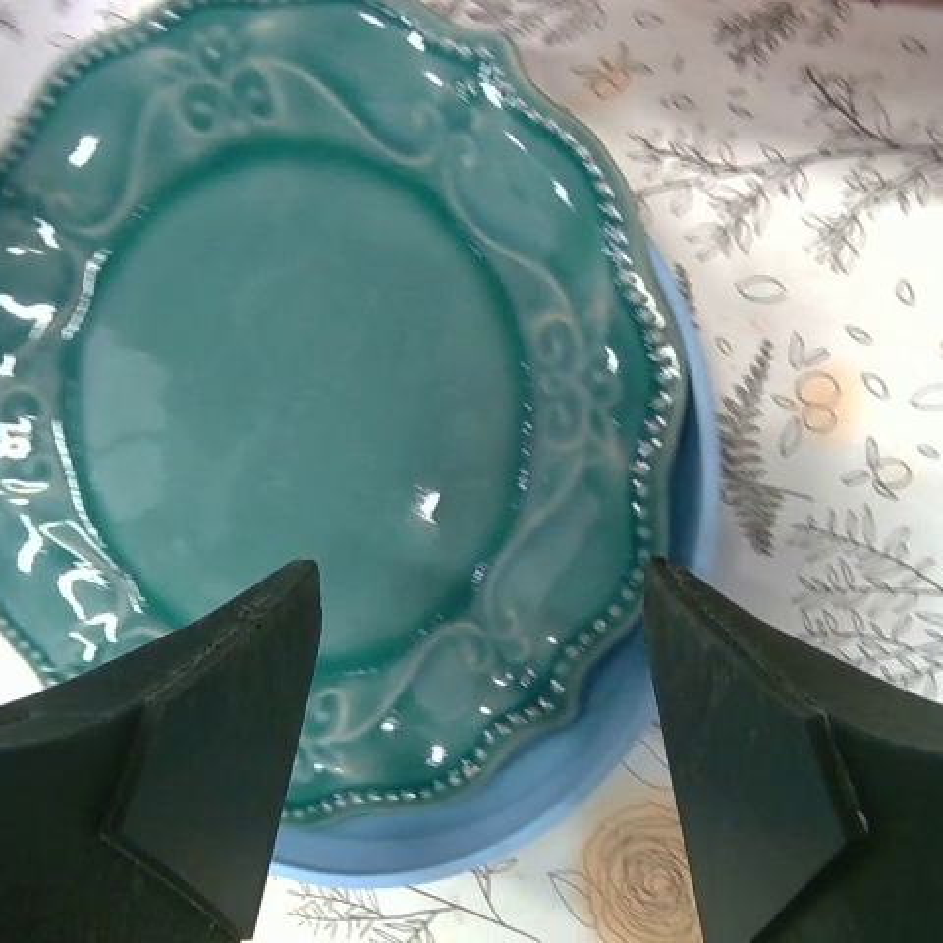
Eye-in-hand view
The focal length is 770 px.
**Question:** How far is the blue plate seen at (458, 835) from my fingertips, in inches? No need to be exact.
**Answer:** roughly 3 inches

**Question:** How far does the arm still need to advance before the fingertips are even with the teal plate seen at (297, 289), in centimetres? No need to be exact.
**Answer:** roughly 8 centimetres

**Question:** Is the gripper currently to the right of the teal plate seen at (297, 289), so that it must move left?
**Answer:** yes

